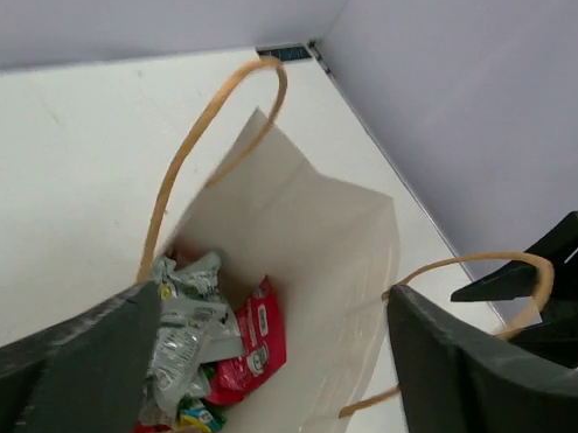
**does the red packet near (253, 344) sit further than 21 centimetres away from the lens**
Yes.

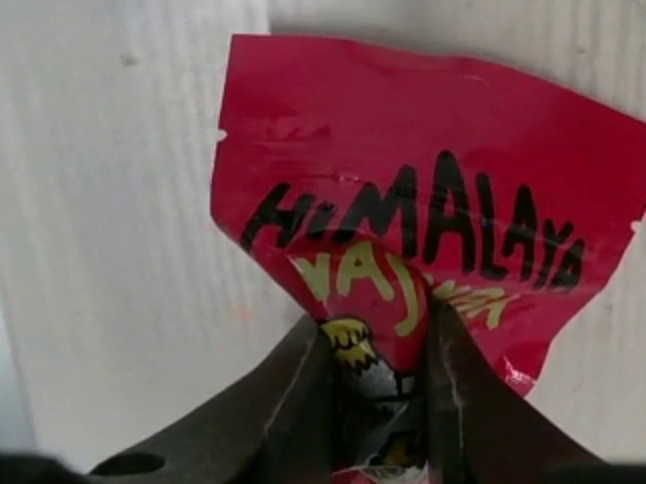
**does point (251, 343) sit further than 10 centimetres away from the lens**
Yes.

